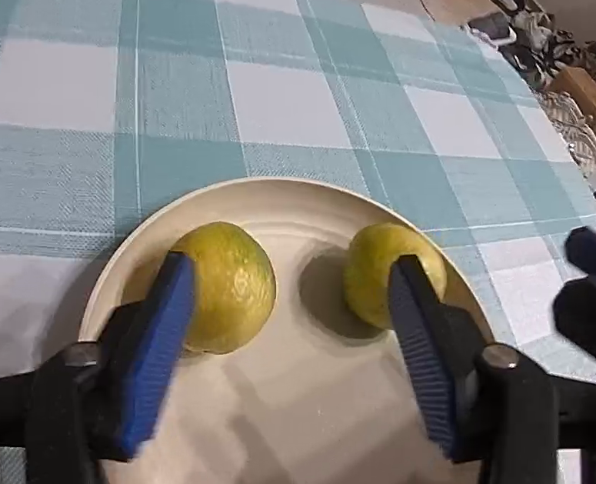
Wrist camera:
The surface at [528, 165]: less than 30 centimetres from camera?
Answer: Nope.
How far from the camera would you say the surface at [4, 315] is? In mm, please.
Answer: 213 millimetres.
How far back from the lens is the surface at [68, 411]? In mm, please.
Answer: 71 millimetres.
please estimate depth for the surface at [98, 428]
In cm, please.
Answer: 7.4 centimetres.
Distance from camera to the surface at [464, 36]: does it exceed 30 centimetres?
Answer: Yep.
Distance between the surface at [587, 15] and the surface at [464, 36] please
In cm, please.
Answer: 225.2 centimetres.
